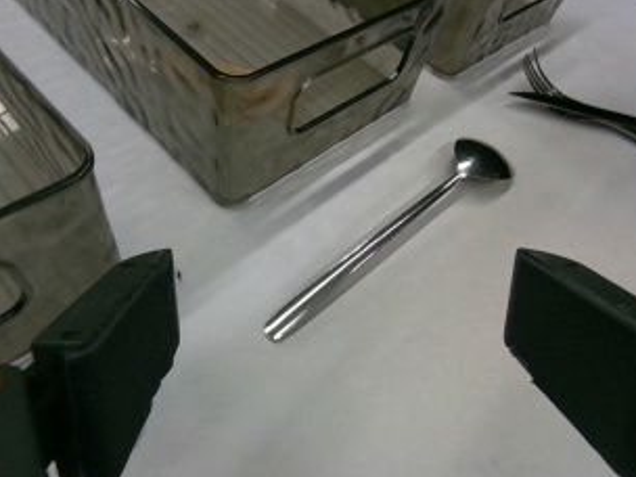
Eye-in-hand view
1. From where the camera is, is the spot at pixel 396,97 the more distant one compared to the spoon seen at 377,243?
Yes
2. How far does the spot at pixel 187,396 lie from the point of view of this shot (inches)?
The camera is 6.7 in from the spot at pixel 187,396.
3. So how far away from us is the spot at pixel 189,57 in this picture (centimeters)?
Depth: 16.4 cm.
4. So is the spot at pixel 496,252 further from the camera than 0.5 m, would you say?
No
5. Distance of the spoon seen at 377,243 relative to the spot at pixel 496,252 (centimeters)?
It's about 6.4 cm.
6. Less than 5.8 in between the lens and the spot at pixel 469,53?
No
